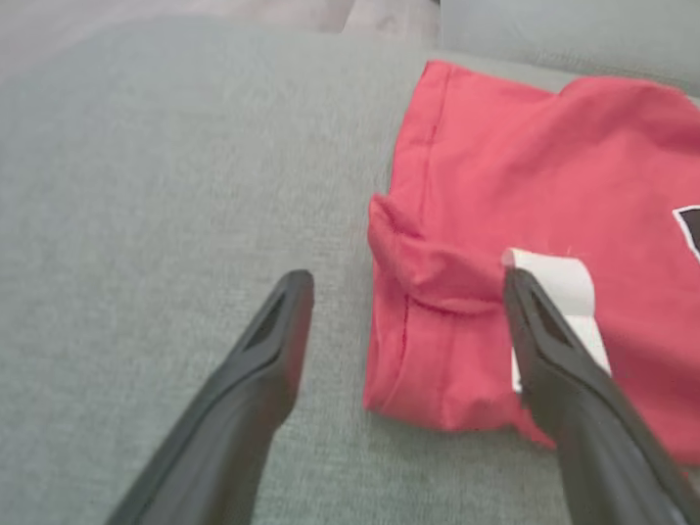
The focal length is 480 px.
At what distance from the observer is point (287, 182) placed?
8.59 inches

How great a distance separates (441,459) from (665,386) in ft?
0.247

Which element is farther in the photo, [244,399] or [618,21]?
[618,21]

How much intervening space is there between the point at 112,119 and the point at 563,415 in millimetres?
256

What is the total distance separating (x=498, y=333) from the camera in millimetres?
151

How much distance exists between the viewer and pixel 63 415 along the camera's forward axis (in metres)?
0.144

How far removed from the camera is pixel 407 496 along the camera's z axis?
5.19 inches

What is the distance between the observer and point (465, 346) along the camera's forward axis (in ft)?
0.486

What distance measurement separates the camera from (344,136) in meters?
0.247

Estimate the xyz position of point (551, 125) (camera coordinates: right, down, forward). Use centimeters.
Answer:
(10.2, -7.0, 23.2)

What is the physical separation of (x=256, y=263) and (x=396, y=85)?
17.2 cm

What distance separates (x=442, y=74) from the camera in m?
0.280

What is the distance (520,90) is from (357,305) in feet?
0.614

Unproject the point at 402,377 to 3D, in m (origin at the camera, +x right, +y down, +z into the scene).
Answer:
(0.015, 0.033, 0.135)

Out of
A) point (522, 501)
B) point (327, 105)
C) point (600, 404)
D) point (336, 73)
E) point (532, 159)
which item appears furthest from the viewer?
point (336, 73)

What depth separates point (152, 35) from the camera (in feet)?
1.128

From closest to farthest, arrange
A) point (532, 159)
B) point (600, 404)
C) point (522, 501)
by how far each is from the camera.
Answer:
point (600, 404) < point (522, 501) < point (532, 159)

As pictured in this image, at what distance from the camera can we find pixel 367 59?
1.079 ft

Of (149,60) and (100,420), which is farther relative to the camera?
(149,60)

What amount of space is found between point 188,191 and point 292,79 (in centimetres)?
12.1

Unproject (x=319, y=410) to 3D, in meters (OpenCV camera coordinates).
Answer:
(-0.009, 0.044, 0.146)

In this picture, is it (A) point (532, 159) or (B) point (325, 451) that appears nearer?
(B) point (325, 451)

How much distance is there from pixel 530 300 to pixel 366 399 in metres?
0.065
